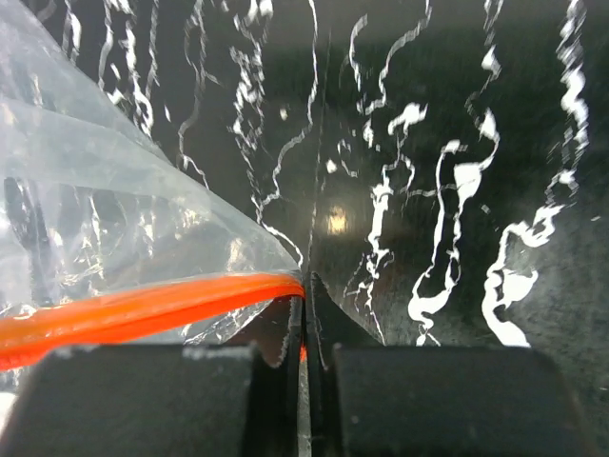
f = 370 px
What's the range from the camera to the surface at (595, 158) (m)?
0.178
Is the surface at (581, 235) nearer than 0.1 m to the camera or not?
no
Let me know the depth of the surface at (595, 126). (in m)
0.177
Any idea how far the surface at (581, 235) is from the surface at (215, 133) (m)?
0.232
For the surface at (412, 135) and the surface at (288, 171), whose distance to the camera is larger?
surface at (288, 171)
